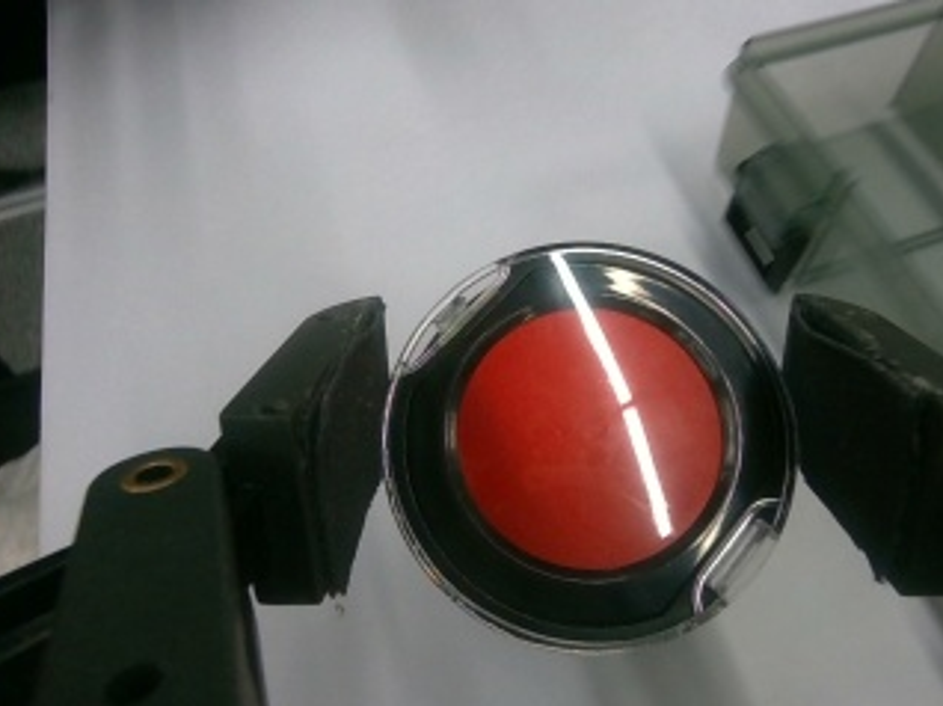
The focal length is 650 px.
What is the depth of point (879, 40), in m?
0.173
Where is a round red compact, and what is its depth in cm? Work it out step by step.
Position in the image: (588, 437)
Endpoints: (386, 447), (793, 447)
Span in the image = 793 - 386 = 407 px
Physical span ≈ 5.5 cm
Distance from the camera = focal length * physical span / span in the image = 650 * 5.5 / 407 = 8.8 cm
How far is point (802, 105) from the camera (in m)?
0.184
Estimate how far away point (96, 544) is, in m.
0.058
